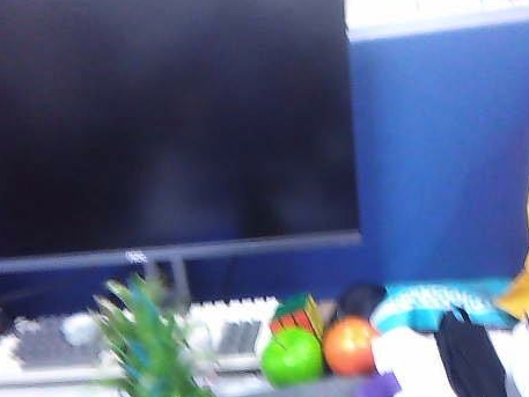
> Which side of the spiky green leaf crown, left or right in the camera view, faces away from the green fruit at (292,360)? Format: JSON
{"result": "left"}
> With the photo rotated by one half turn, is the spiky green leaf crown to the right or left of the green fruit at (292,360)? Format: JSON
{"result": "right"}
